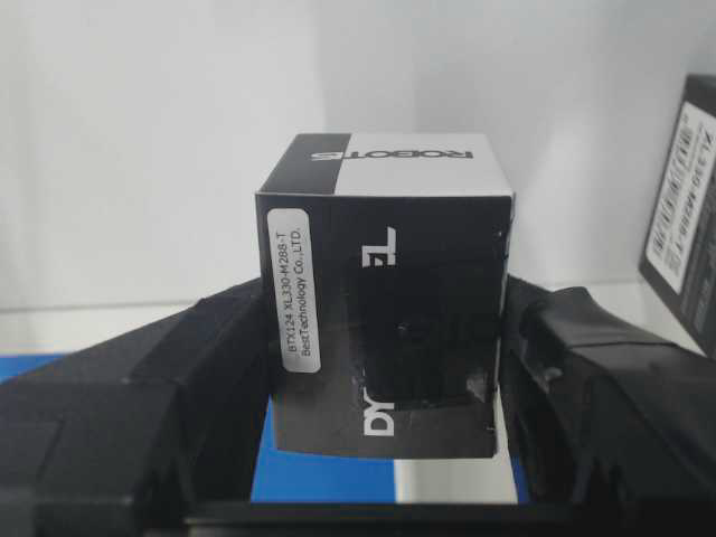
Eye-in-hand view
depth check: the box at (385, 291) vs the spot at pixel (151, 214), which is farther The spot at pixel (151, 214)
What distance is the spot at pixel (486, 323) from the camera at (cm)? About 13.2 centimeters
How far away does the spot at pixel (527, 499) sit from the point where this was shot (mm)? About 118 millimeters
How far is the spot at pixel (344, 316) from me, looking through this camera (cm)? About 13.6 centimeters
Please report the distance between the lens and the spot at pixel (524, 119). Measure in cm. About 20.0 centimeters
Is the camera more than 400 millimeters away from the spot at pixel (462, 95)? No
